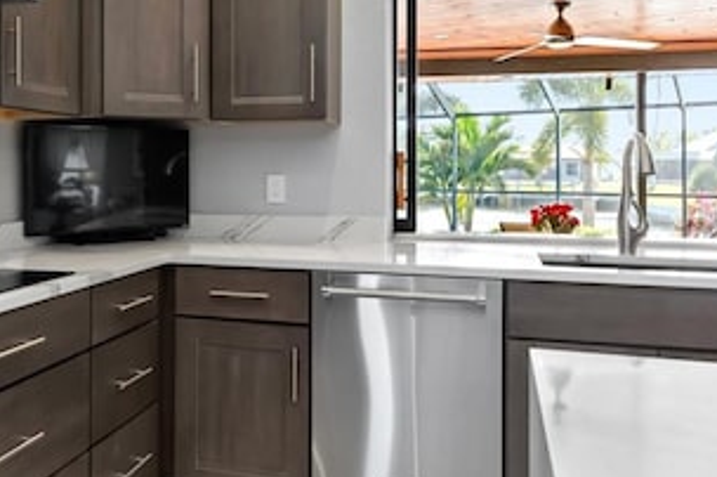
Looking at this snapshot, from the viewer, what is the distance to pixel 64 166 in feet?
9.19

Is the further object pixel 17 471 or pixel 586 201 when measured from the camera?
pixel 586 201

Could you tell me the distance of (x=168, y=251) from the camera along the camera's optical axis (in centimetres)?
272

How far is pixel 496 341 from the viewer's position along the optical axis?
8.26 ft

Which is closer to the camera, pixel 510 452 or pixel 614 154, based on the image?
pixel 510 452

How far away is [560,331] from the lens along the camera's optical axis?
8.14ft

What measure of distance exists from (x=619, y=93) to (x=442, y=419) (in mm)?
1754

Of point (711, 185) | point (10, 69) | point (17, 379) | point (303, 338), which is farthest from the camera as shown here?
point (711, 185)

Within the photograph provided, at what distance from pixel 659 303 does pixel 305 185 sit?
1.38 metres

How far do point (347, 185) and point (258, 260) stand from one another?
0.70 m

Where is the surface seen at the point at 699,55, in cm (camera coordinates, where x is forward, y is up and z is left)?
(387, 87, -158)

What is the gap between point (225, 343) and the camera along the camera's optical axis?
265 centimetres

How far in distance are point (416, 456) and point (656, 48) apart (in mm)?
2200

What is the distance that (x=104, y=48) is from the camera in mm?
2521

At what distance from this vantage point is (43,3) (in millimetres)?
2307

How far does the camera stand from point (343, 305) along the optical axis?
2582 mm

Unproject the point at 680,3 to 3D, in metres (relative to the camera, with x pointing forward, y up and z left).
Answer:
(3.59, 1.04, -1.40)

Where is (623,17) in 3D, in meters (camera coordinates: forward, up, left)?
(3.82, 1.05, -1.23)

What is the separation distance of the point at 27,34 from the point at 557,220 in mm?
2208

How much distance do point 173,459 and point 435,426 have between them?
886mm

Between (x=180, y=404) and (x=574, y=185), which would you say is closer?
(x=180, y=404)

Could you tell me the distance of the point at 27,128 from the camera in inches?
109

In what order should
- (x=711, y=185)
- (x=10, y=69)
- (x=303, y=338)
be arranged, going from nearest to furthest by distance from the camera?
(x=10, y=69)
(x=303, y=338)
(x=711, y=185)
